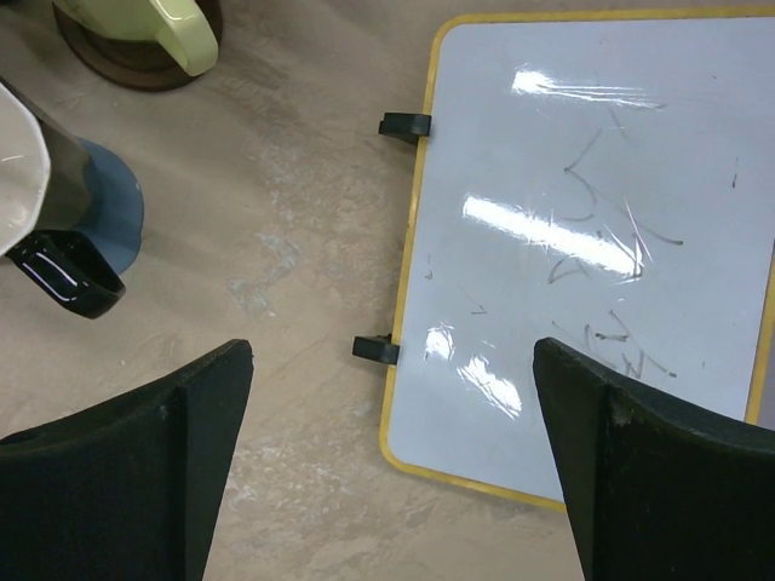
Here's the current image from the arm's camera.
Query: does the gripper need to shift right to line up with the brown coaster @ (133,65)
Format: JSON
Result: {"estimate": false}
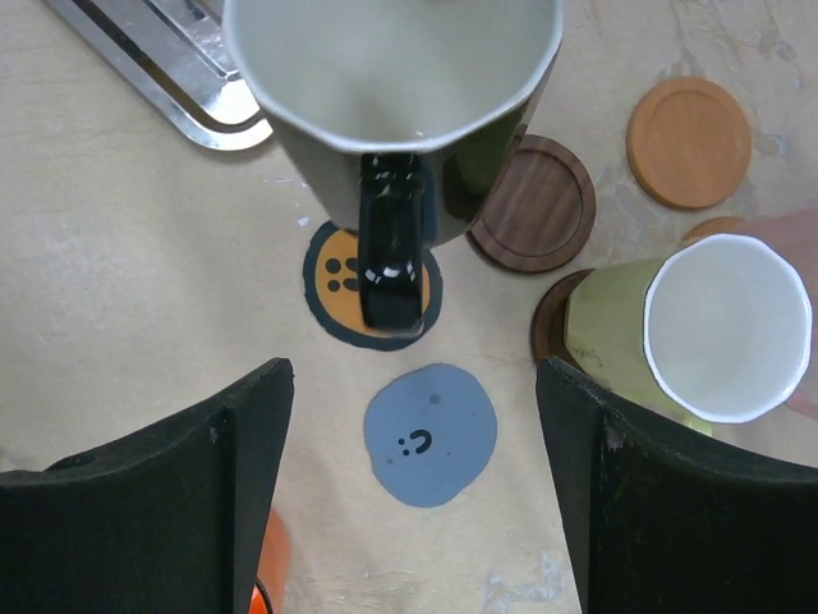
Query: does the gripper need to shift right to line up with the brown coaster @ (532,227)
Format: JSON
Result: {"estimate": true}
